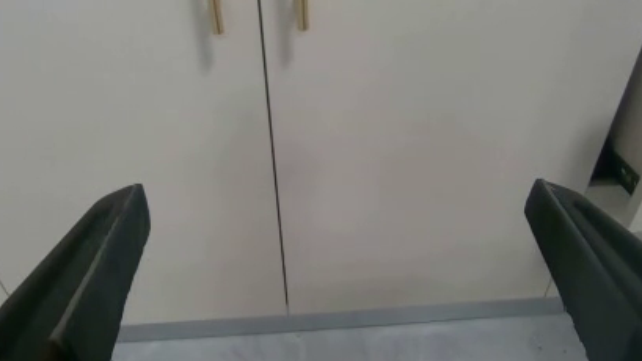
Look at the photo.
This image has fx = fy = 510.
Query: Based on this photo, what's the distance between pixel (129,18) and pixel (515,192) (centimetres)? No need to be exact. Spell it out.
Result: Fifty-one centimetres
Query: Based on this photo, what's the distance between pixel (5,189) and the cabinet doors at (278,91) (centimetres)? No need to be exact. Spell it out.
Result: Thirty-six centimetres
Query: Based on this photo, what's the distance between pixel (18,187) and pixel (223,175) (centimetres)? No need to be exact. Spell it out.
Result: Twenty-five centimetres
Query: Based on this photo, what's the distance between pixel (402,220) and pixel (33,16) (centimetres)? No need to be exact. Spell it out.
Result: Forty-nine centimetres
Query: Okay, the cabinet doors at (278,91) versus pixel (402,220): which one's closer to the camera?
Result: The cabinet doors at (278,91)
